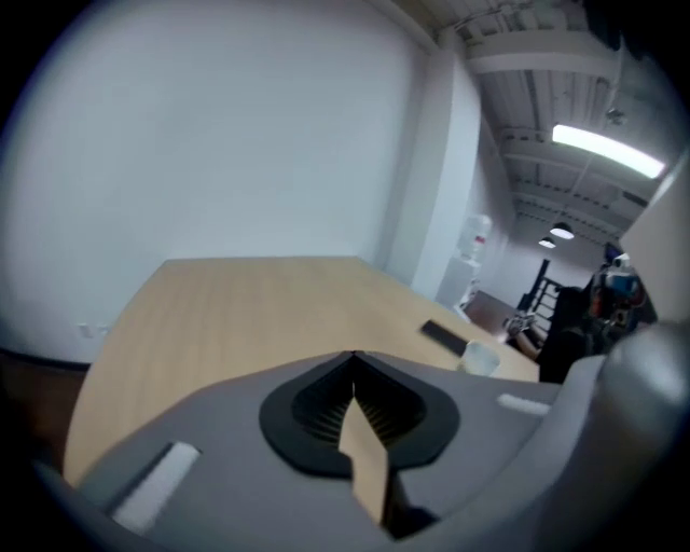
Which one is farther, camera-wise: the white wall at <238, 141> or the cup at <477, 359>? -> white wall
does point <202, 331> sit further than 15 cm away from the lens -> yes
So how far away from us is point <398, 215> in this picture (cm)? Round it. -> 104
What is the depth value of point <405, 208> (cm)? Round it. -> 100
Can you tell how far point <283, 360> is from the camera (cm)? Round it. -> 26
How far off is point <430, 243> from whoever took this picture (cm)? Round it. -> 97
